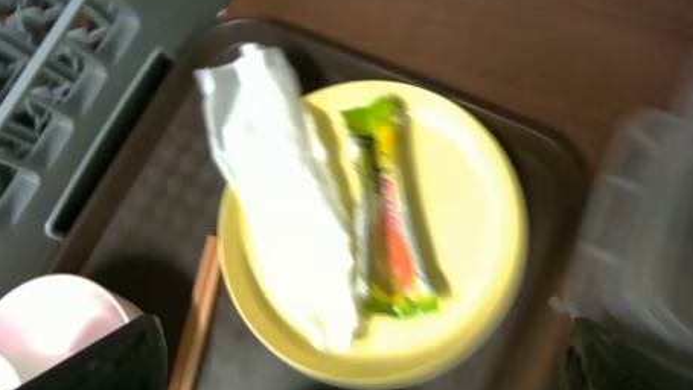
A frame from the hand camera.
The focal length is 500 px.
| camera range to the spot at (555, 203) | 0.301m |
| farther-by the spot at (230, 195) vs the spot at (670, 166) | 0.123m |
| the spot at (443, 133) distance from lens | 0.313m |
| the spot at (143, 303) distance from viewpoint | 0.339m |
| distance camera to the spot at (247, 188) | 0.321m |
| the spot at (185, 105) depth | 0.369m |
